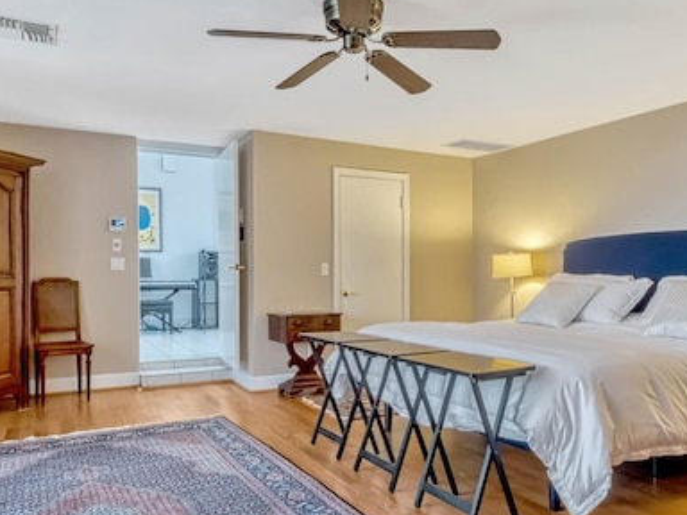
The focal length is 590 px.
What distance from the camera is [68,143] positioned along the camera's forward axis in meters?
5.20

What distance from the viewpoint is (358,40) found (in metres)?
2.65

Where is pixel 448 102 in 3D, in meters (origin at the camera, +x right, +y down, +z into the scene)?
(0.76, -1.13, 4.31)

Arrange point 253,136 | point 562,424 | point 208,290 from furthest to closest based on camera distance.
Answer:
point 208,290
point 253,136
point 562,424

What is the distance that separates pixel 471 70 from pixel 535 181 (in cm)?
232

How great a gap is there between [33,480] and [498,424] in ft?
7.69

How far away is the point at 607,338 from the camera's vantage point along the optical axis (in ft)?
11.3

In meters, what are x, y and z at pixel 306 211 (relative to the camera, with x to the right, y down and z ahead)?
(-0.34, -0.42, 5.44)

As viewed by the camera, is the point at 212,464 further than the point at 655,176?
No

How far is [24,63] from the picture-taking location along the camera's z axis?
347 centimetres

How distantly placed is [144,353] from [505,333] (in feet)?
15.1

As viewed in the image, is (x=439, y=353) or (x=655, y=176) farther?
(x=655, y=176)

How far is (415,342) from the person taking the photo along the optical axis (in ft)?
11.5

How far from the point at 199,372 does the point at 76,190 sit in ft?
6.59

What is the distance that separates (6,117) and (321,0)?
11.0 ft

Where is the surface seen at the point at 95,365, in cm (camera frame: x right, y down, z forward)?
(-222, 97, 525)

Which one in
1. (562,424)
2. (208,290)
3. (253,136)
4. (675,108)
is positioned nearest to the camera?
(562,424)

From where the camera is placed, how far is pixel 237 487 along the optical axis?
2.89 meters

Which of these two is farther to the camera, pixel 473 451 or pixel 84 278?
pixel 84 278

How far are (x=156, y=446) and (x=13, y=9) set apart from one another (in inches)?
97.5

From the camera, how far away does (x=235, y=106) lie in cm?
441

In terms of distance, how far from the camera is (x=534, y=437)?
2.59 m

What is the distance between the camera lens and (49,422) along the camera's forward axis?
4.15 metres
